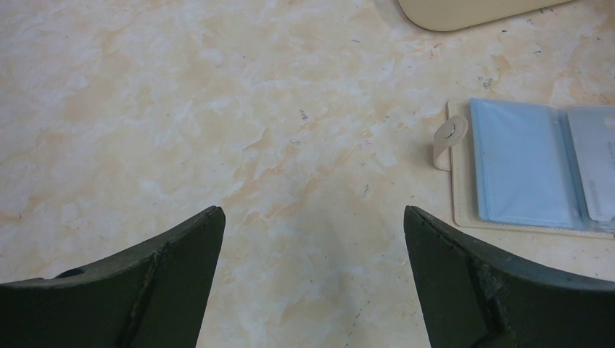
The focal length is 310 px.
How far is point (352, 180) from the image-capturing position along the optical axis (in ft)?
0.775

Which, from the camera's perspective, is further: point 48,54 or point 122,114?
point 48,54

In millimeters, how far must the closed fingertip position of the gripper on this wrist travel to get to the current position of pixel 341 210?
82

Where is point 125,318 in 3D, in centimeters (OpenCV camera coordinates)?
(-4.3, 3.3, 7.2)

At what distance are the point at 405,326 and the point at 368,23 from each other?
25.7 centimetres

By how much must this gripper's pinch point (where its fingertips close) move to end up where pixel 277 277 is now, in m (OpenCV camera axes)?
(-0.024, 0.051, 0.065)

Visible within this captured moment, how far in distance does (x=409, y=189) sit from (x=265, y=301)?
12.8 cm

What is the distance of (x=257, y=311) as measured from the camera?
20.7cm

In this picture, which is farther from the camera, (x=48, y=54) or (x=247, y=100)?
(x=48, y=54)

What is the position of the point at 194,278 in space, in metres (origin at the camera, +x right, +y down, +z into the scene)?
(-0.042, 0.037, 0.112)

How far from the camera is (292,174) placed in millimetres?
242

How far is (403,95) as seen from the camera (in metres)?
0.261

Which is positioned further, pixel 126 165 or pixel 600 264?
pixel 126 165

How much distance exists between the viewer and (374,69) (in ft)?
0.897

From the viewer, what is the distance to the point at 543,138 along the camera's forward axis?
22.6cm

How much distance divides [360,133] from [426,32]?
0.122 meters

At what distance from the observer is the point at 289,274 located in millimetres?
214

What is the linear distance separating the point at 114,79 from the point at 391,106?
10.08 inches

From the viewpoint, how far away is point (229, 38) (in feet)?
0.985

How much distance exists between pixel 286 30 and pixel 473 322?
28.7 centimetres

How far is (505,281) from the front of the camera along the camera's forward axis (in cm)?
7.0

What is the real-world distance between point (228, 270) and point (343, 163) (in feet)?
0.373

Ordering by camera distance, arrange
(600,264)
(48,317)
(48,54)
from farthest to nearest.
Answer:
(48,54), (600,264), (48,317)

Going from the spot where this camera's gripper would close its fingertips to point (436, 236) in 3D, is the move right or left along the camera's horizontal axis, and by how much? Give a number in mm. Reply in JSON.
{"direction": "right", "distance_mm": 43}

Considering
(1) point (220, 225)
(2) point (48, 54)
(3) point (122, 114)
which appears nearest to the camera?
(1) point (220, 225)

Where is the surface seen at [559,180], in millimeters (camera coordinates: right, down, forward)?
(169, 5, 212)

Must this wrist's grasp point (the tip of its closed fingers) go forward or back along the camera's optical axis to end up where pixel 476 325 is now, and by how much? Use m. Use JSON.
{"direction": "back", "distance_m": 0.066}
